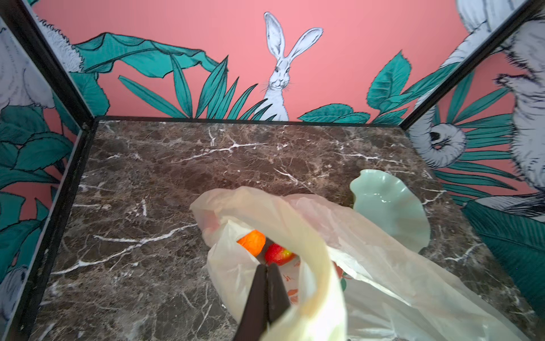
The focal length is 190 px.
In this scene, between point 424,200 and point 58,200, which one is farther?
point 424,200

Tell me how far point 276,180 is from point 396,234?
0.361 m

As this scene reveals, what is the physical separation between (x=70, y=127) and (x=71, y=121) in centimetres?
1.6

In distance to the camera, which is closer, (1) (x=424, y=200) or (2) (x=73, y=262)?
(2) (x=73, y=262)

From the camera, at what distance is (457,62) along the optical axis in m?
0.673

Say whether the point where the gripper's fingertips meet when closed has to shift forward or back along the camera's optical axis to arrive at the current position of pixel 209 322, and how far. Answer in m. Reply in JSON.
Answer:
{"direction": "forward", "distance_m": 0.249}

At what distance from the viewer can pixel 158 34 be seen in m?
0.432

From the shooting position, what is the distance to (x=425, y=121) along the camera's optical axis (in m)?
0.812

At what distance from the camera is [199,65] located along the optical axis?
505 mm

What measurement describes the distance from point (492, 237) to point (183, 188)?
0.983 meters

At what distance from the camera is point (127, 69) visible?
47.4 cm

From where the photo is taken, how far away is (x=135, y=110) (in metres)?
0.565

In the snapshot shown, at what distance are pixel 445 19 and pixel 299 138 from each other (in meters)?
0.514

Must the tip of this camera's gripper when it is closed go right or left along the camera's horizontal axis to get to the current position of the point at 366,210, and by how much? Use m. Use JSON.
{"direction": "right", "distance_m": 0.284}

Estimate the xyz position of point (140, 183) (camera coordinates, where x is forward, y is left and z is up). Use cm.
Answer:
(44.7, 29.6, -4.0)

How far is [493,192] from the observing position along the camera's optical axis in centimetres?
62.8

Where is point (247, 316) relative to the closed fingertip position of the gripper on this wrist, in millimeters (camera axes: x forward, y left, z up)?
(-32, 7, 3)

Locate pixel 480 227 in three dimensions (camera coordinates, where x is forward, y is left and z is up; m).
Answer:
(0.659, -0.736, -0.201)

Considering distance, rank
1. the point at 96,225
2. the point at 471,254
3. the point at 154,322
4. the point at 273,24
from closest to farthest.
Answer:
1. the point at 154,322
2. the point at 96,225
3. the point at 273,24
4. the point at 471,254

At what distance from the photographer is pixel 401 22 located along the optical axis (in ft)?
1.721

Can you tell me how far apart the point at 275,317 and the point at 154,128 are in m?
0.592

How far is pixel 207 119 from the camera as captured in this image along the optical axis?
0.605 meters

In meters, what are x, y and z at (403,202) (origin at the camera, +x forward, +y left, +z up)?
(0.562, -0.399, -0.103)

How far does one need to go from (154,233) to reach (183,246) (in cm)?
6.6

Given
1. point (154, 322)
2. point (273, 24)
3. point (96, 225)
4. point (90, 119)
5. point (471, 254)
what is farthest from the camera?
point (471, 254)

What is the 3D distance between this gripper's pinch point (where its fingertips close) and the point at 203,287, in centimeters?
34.6
